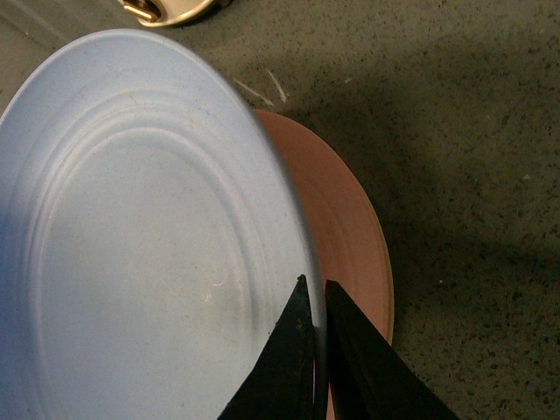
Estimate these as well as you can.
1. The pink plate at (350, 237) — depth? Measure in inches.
6.4 inches
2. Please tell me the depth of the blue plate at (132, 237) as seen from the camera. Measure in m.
0.151 metres
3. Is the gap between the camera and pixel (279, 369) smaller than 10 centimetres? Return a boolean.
True
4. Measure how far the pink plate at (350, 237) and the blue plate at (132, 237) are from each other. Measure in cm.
9.7 centimetres
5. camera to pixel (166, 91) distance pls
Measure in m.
0.133 metres
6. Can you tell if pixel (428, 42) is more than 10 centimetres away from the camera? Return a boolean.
True
